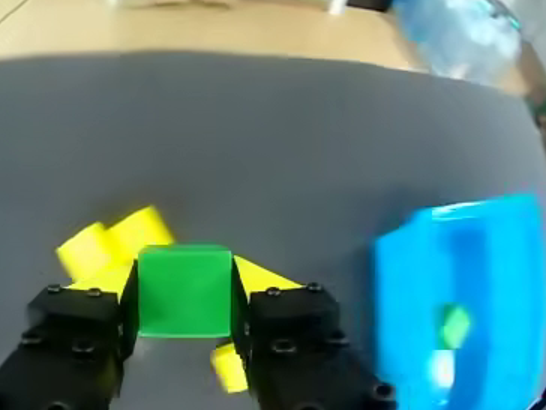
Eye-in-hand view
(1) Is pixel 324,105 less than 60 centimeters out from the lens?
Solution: yep
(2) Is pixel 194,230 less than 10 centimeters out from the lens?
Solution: nope
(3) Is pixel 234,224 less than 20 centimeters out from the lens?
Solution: nope
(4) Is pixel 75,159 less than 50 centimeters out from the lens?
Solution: yep
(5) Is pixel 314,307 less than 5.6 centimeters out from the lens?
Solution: nope
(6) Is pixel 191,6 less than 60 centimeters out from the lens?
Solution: nope
